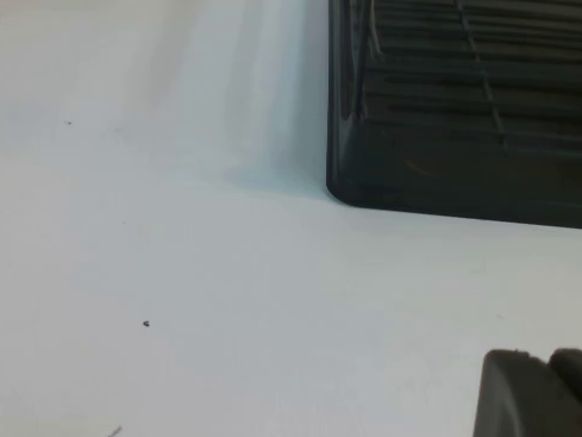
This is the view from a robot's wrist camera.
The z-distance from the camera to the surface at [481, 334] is 31.8 centimetres.
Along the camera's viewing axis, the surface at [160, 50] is 54.7 centimetres out.
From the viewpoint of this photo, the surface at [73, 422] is 27.5 centimetres away.
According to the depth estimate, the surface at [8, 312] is 32.2 centimetres from the camera.
